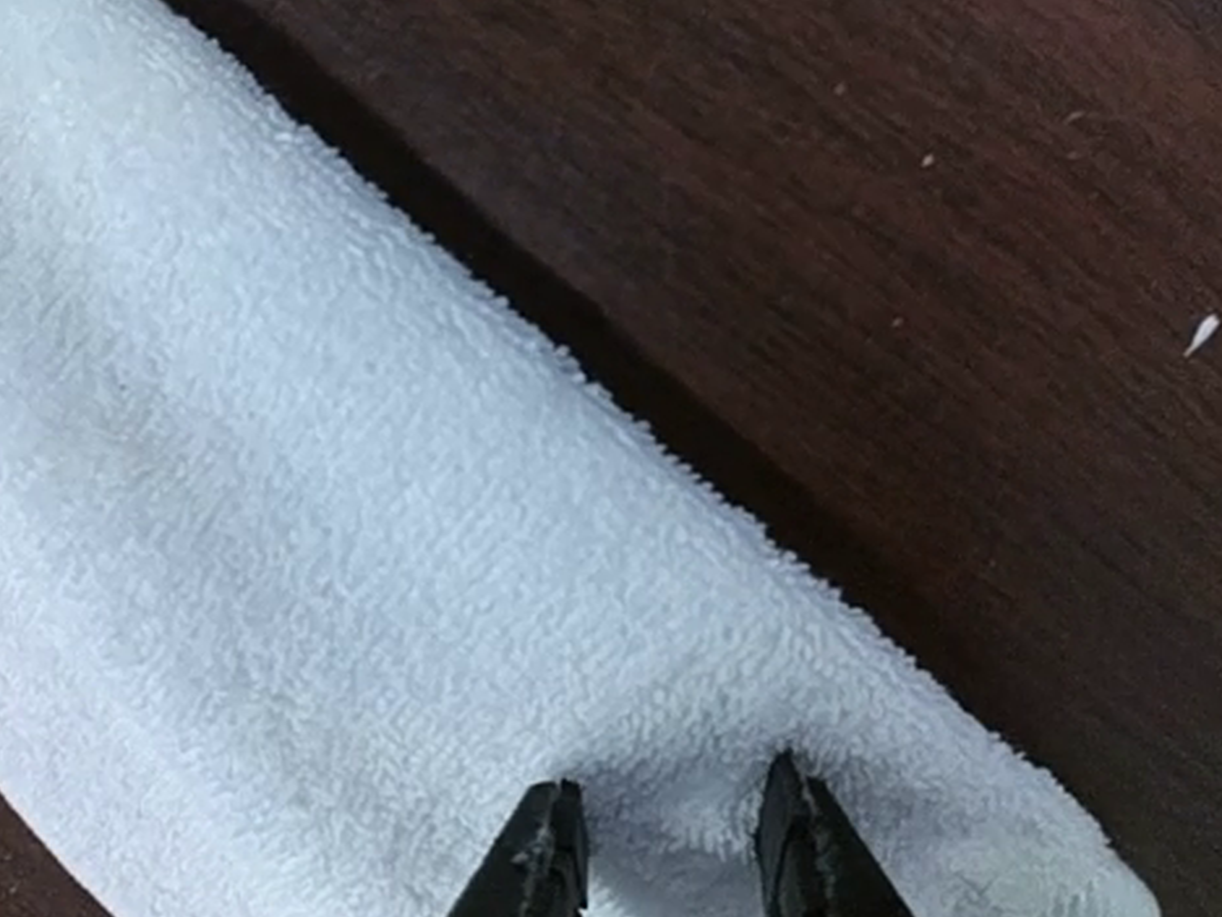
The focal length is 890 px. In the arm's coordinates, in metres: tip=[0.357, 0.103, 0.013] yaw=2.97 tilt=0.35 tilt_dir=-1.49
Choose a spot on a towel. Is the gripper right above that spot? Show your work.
Towel: at (265, 549)
Where the gripper would land: (677, 821)
Gap right in the picture: about -0.046 m
Gap up in the picture: about 0.033 m
Picture right, in the arm's axes = (cos(yaw), sin(yaw)) = (cos(2.97), sin(2.97)) = (-0.985, 0.171)
Picture up, in the arm's axes = (-sin(yaw), cos(yaw)) = (-0.171, -0.985)
Move = gap right * picture right + gap up * picture up = -0.046 * (-0.985, 0.171) + 0.033 * (-0.171, -0.985) = (0.040, -0.040) m
New position = tip + move = (0.357, 0.103) + (0.040, -0.040) = (0.397, 0.063) m
Distance to move = sqrt(0.040^2 + (-0.040)^2) = 0.057 m
Lined up (within 0.02 m)? 0.057 >= 0.02, so no
